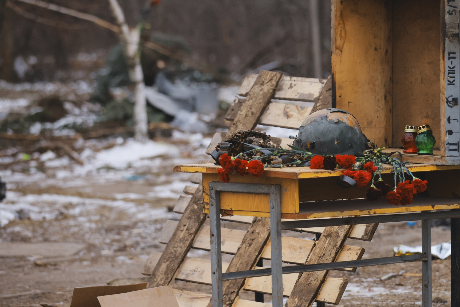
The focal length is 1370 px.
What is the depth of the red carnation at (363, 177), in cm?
651.2
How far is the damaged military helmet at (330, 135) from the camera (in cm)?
723.4
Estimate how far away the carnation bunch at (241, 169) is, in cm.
672.3
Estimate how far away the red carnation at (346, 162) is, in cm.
661.7
